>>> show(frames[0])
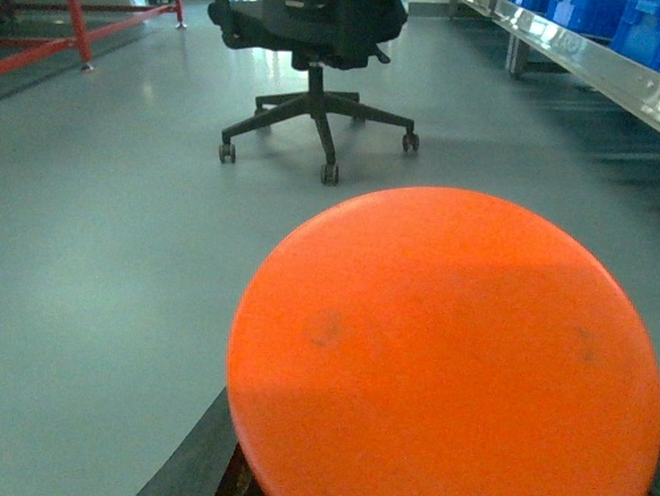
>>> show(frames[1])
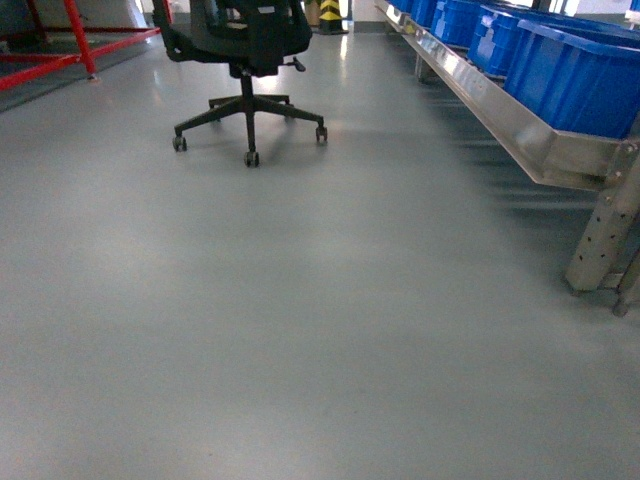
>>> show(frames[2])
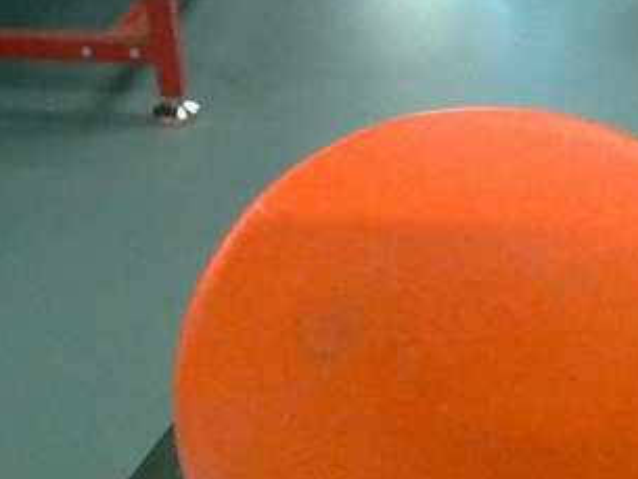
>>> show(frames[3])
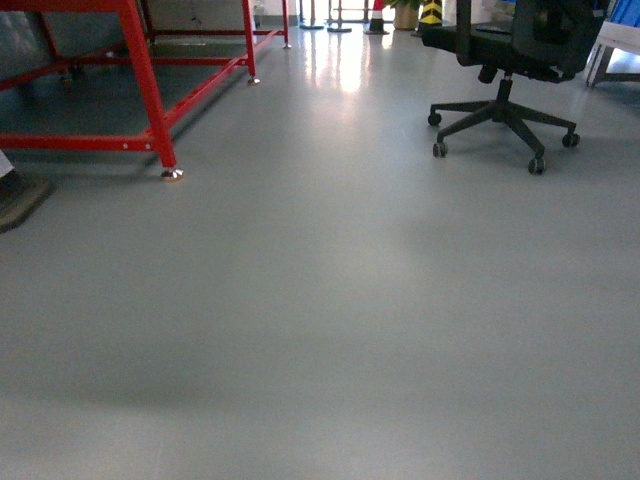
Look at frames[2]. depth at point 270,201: 6.8 centimeters
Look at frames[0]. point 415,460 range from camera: 6.0 centimeters
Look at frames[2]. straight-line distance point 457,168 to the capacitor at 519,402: 1.8 centimeters
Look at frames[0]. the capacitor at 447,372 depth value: 6.1 centimeters
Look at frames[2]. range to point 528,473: 6.1 centimeters
